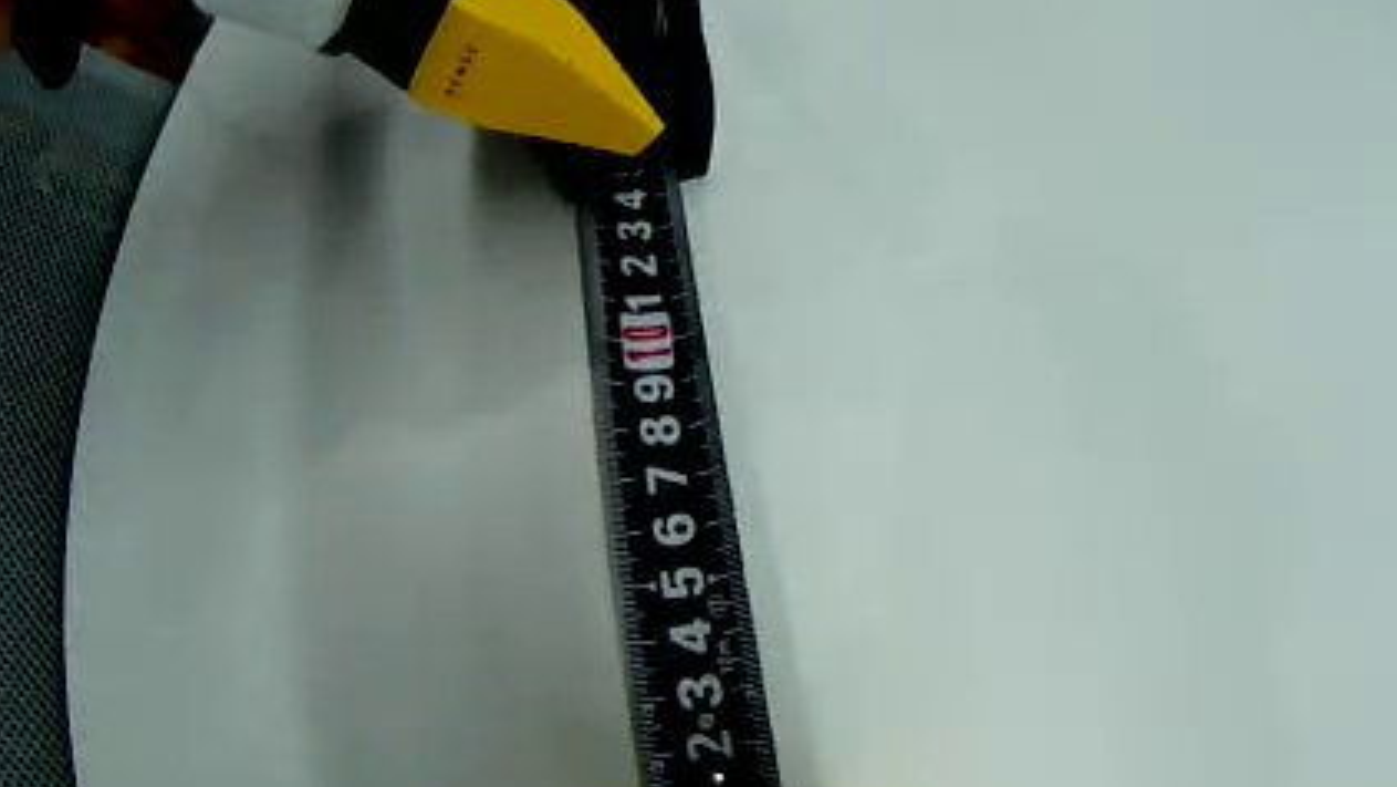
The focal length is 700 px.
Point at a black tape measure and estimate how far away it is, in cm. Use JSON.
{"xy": [701, 718], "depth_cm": 11.4}
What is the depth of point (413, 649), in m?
0.138
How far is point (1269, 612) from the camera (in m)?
0.128
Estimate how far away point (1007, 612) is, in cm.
13.3
